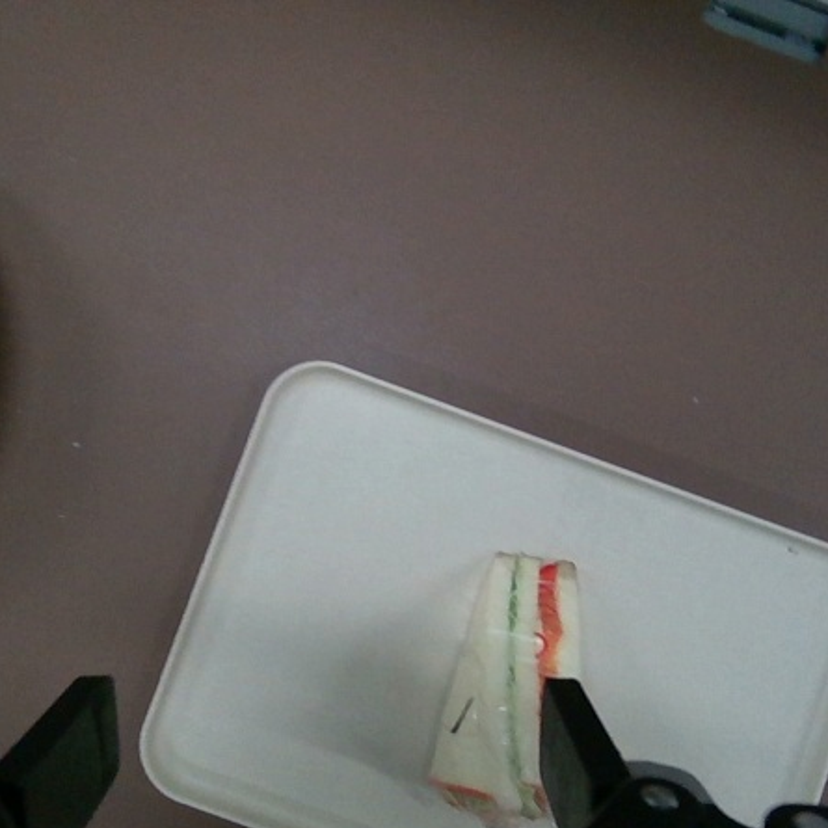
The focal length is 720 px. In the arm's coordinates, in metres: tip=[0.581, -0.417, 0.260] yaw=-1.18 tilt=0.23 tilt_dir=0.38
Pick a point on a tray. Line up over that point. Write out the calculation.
Tray: at (373, 501)
Where the gripper would land: (364, 575)
Gap right in the image ≈ 0.006 m
Gap up in the image ≈ 0.043 m
Image right, in the arm's axes = (cos(yaw), sin(yaw)) = (cos(-1.18), sin(-1.18)) = (0.381, -0.925)
Image up, in the arm's axes = (-sin(yaw), cos(yaw)) = (0.925, 0.381)
Move = gap right × image right + gap up × image up = 0.006 × (0.381, -0.925) + 0.043 × (0.925, 0.381) = (0.042, 0.011) m
Goal = tip + move = (0.581, -0.417) + (0.042, 0.011) = (0.623, -0.406) m
Distance to move = √(0.042² + 0.011²) = 0.043 m
Lined up already (within 0.02 m)? 0.043 ≥ 0.02, so no
